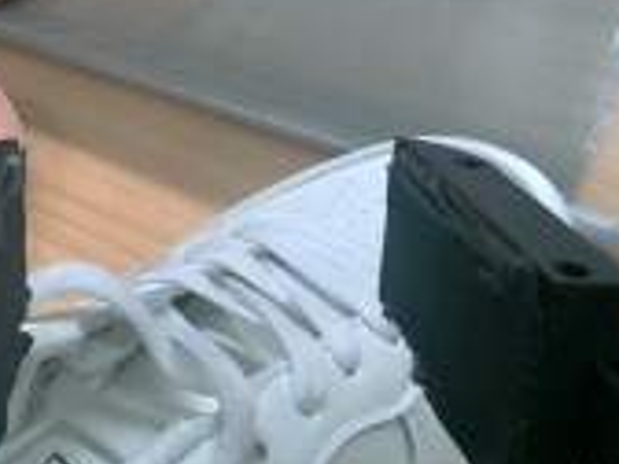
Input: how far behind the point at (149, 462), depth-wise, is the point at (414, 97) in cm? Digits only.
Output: 21.6
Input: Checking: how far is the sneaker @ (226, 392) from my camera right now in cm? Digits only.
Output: 13.5
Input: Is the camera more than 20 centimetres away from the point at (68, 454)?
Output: nope
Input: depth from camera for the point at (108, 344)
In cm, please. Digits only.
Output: 17.6
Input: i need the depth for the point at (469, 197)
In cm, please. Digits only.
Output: 9.1
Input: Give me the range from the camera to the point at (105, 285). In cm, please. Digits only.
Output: 15.0
